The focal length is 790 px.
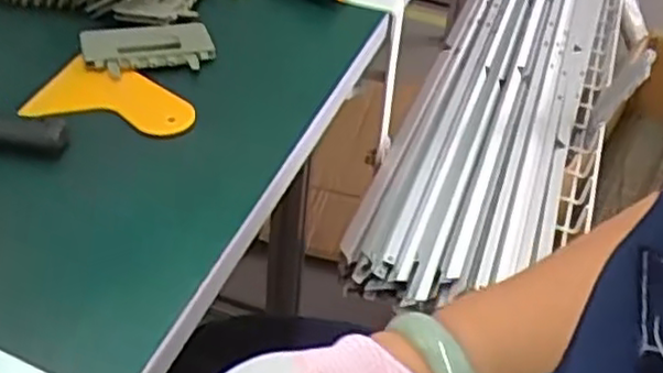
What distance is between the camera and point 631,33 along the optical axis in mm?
1112

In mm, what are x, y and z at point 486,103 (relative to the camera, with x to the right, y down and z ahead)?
(160, -86, 821)

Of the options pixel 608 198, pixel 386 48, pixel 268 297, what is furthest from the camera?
pixel 268 297

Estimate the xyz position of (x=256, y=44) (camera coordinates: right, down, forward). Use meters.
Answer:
(-0.054, -0.103, 0.570)

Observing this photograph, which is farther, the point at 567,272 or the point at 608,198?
the point at 608,198

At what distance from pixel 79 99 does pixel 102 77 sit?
0.022 m

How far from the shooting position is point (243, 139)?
1.722 feet

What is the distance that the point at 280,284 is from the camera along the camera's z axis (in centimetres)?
115.2

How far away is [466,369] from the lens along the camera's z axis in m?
0.294

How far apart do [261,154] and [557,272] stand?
254 millimetres

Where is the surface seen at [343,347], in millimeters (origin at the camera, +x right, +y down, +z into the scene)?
(4, 61, 302)

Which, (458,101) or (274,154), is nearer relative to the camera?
(274,154)

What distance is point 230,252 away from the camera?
1.312 feet

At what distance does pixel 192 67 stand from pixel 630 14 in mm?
780

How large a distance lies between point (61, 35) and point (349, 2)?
21.4 centimetres

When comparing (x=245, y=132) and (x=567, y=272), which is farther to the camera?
(x=245, y=132)

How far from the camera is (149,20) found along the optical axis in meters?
0.550

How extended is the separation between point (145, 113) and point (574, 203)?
1.435 feet

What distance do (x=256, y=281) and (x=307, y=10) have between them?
604 mm

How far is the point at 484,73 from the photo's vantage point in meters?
0.831

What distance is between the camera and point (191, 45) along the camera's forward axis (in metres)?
0.532

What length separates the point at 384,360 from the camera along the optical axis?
0.294 meters

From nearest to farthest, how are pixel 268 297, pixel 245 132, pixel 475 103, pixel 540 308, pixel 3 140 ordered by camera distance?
pixel 540 308
pixel 3 140
pixel 245 132
pixel 475 103
pixel 268 297
